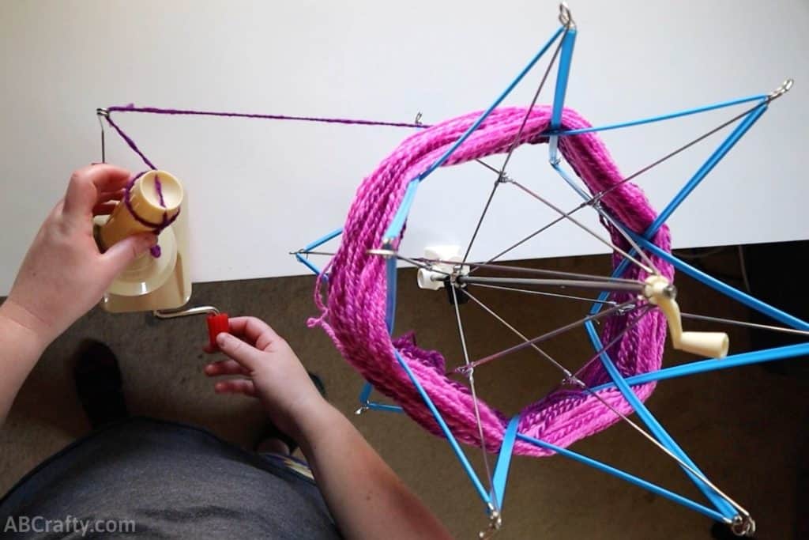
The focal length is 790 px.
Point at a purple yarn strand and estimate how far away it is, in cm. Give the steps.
Location: (265, 117)
Edge pixels: (109, 107), (427, 125)
Size in pixels = √((427 − 109)² + (125 − 107)²) = 319 px
Physical size ≈ 42.2 cm
Depth = focal length × physical size ÷ size in pixels = 790 × 42.2 ÷ 319 = 104.5 cm
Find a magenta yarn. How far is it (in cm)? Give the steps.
Location: (449, 394)
Edge pixels: (365, 180), (627, 413)
Size in pixels = √((627 − 365)² + (413 − 180)²) = 351 px
Physical size ≈ 37.5 cm
Depth = focal length × physical size ÷ size in pixels = 790 × 37.5 ÷ 351 = 84.4 cm
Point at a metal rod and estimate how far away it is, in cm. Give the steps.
Location: (622, 182)
Edge pixels: (490, 260), (756, 107)
Size in pixels = √((756 − 490)² + (260 − 107)²) = 307 px
Physical size ≈ 31.6 cm
Depth = focal length × physical size ÷ size in pixels = 790 × 31.6 ÷ 307 = 81.3 cm
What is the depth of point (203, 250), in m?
1.091
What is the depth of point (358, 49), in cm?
110.8
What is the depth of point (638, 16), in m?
1.196
